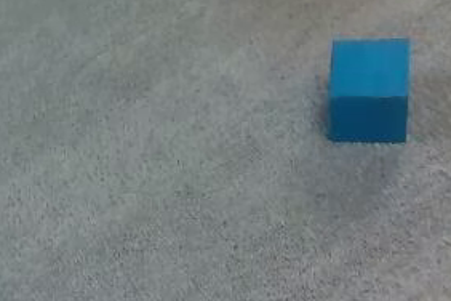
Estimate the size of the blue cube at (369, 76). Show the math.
Real span ≈ 5.3 cm
Edges: (369, 40), (369, 141)
Span in pixels = 141 - 40 = 101 px
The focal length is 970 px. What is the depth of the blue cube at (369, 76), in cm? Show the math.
Depth = focal length · real span / span in pixels = 970 · 5.3 / 101 = 50.9 cm
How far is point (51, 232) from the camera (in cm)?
53.8
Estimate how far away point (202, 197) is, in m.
0.531
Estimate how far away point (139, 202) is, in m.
0.537
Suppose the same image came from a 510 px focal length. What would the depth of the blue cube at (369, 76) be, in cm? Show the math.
Depth = focal length · real span / span in pixels = 510 · 5.3 / 101 = 26.8 cm
